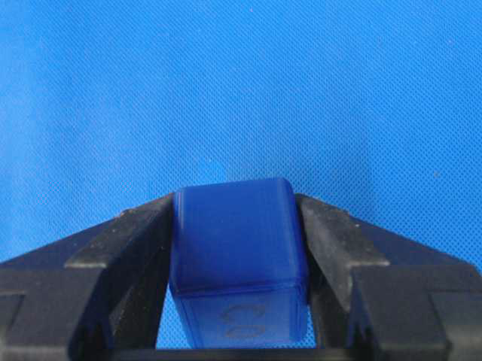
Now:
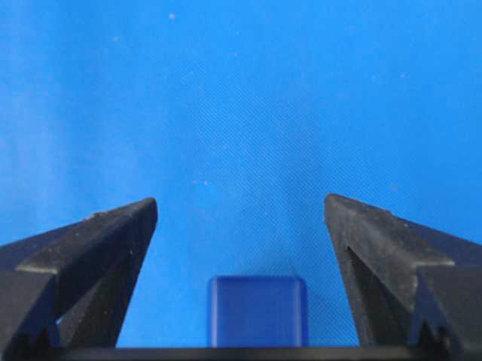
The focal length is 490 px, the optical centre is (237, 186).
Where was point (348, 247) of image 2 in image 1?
on the gripper
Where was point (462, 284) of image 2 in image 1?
on the gripper
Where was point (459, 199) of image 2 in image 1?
out of view
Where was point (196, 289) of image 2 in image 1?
hidden
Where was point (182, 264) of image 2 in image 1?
hidden
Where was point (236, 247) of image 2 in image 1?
hidden
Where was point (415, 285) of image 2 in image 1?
on the gripper
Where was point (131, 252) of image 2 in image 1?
on the gripper
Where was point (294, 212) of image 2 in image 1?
hidden
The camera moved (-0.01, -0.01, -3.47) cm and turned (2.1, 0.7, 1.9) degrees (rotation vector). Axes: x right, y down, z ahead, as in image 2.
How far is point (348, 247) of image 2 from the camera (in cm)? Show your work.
In image 1: it moves with the camera, so can't triangulate
Estimated depth ≈ 13.3 cm
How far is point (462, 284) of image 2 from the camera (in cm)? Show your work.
In image 1: it moves with the camera, so can't triangulate
Estimated depth ≈ 8.2 cm
